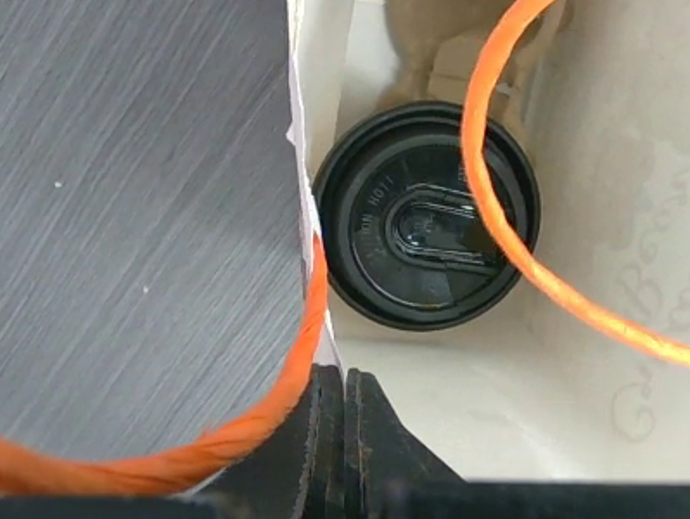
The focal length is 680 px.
I need the actual distance from pixel (267, 333) to pixel (6, 365), not the on-screen one.
Options: 15.2 centimeters | 26.7 centimeters
15.2 centimeters

In this picture, how far from the camera is pixel (116, 322)?
Options: 39.0 centimeters | 18.0 centimeters
39.0 centimeters

Along the viewing direction, how far away is pixel (6, 365)?
Options: 39.1 centimeters | 8.9 centimeters | 14.5 centimeters | 23.8 centimeters
39.1 centimeters

Distance of pixel (645, 303) from camera < 40 centimeters?
Options: Yes | No
Yes

pixel (125, 229) further than 20 centimeters from cam
Options: Yes | No
Yes

Give me the depth of pixel (267, 333).
Options: 85.9 centimeters | 39.8 centimeters
39.8 centimeters

What's the distance to pixel (95, 213) from the camera position?
Options: 25.2 centimeters | 81.5 centimeters | 55.2 centimeters | 37.3 centimeters
37.3 centimeters

